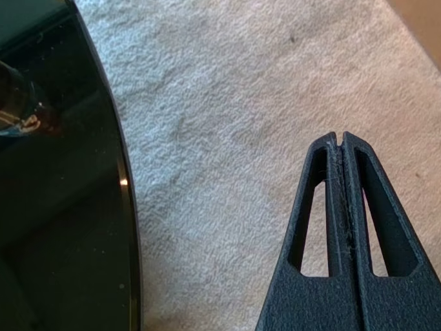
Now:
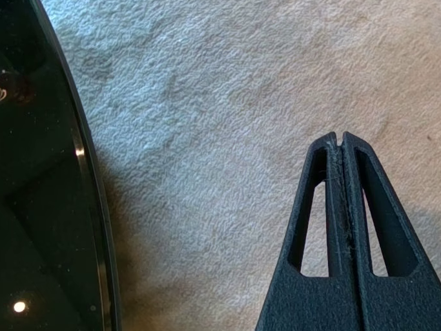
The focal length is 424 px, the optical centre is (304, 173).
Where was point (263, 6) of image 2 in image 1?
[265, 57]
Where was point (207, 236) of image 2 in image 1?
[209, 268]
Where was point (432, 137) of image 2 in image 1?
[420, 174]
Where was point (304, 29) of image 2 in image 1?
[301, 77]
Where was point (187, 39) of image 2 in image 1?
[195, 85]
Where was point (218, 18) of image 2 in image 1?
[224, 67]
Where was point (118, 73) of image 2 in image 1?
[131, 115]
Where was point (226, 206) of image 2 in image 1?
[227, 239]
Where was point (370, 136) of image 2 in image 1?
hidden
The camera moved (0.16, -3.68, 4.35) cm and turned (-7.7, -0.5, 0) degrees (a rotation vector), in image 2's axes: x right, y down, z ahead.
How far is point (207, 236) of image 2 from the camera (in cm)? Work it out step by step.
Same point in image 1: (209, 268)
Lens distortion: small
Without the rotation = (209, 268) rotated by (7.7, 0.5, 0) degrees = (215, 209)
Shift in y = 209 − 236 = -27 px
Pixels from centre = 209 − 173 = 36 px
Depth = (focal length × move down − pixels from centre × move ahead) / shift = (424 × (-3.68) − 36 × 4.35) / (-27) = (-1560.32 − 156.6) / (-27) = -1716.92 / (-27) = 63.6 cm
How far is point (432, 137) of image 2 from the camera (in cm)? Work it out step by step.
Same point in image 1: (420, 174)
Lens distortion: small
Without the rotation = (420, 174) rotated by (7.7, 0.5, 0) degrees = (425, 117)
Shift in y = 117 − 137 = -20 px
Pixels from centre = 117 − 173 = -56 px
Depth = (focal length × move down − pixels from centre × move ahead) / shift = (424 × (-3.68) − (-56) × 4.35) / (-20) = (-1560.32 − (-243.6)) / (-20) = -1316.72 / (-20) = 65.8 cm
